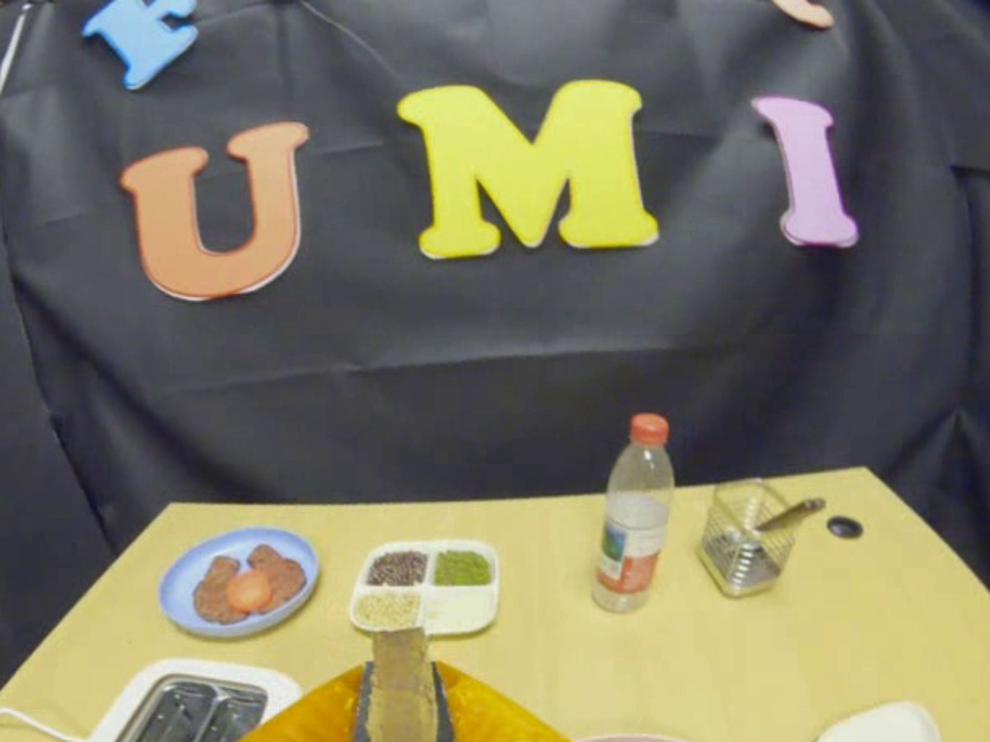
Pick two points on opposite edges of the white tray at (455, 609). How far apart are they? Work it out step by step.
Real size ≈ 15.3 cm
Opposite edges: (354, 587), (499, 587)
Size in the image = 499 − 354 = 145 px
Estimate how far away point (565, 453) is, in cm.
81.0
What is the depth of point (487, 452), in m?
0.81
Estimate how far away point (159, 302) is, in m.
0.75
